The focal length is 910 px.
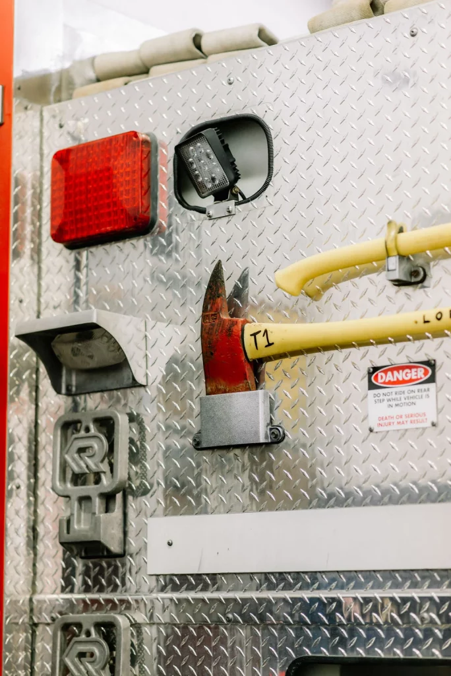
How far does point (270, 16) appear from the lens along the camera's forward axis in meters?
3.66

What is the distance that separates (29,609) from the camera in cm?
279

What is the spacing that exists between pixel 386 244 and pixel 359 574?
0.85 m

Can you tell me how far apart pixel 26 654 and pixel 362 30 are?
82.9 inches

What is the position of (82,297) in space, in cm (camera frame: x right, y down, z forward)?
(-46, -13, 293)

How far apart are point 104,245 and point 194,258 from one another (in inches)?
14.2

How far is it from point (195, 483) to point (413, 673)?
798 millimetres

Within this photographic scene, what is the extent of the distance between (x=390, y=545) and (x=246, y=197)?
111cm

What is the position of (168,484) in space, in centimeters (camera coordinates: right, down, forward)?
(-17, 43, 264)

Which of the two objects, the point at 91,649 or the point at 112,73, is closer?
the point at 91,649

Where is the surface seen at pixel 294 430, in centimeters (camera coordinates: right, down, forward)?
(19, 25, 246)

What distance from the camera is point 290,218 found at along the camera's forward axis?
260cm

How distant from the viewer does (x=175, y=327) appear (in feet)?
8.95

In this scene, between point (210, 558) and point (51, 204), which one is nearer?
point (210, 558)

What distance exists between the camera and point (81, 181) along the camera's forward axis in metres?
2.92

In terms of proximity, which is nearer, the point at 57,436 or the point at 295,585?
the point at 295,585

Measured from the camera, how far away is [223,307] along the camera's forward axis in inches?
102

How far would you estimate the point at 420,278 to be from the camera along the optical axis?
7.68ft

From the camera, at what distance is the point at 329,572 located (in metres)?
2.34

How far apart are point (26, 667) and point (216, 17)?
2.44 metres

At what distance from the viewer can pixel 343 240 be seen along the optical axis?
2490 mm
